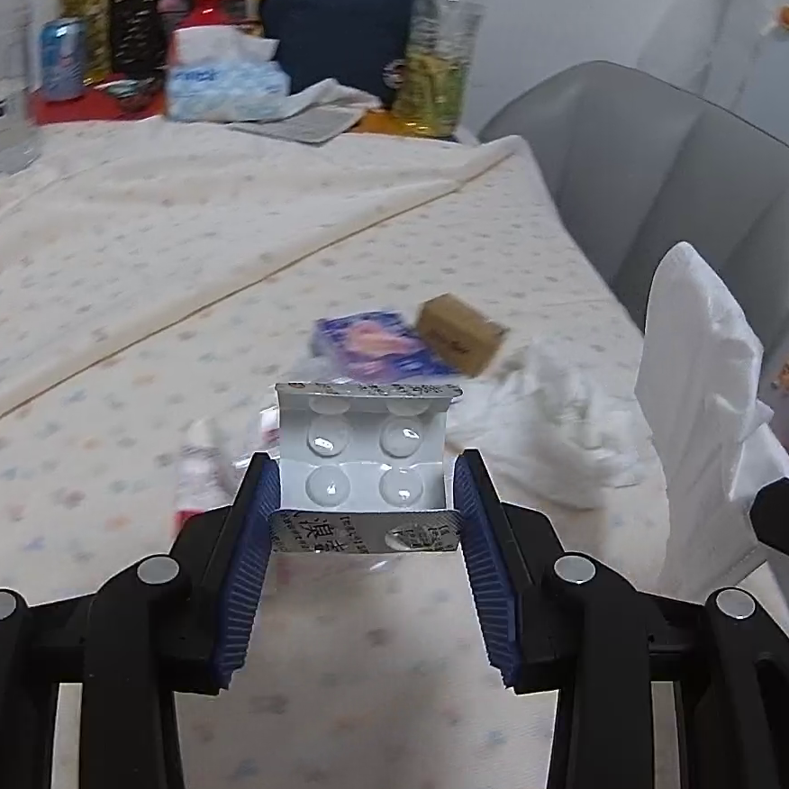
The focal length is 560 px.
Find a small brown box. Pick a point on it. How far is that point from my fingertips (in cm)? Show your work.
Where the fingertips would meet: at (361, 472), depth ≈ 13.1 cm
Small brown box: at (456, 336), depth ≈ 30.7 cm
Ahead = object depth - fingertip depth = 30.7 - 13.1 = 17.6 cm
Right of the fingertips ≈ 5.2 cm
Down from the fingertips ≈ -3.0 cm
Straight-line distance = √(ahead² + right² + down²) = √(17.6² + 5.2² + (-3.0)²) = 18.6 cm
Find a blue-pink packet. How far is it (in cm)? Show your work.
Pixel: (376, 346)
Edge pixels: (312, 347), (428, 347)
Apparent size = 428 - 312 = 116 px
Physical size ≈ 6.3 cm
Depth = focal length · physical size / apparent size = 560 · 6.3 / 116 = 30.4 cm
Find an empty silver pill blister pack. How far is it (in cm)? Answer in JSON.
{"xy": [363, 464], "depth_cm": 12.7}
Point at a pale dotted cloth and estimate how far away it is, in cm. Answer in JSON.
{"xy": [3, 381], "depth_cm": 23.9}
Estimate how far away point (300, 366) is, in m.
0.30
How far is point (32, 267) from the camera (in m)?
0.33
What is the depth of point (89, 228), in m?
0.38
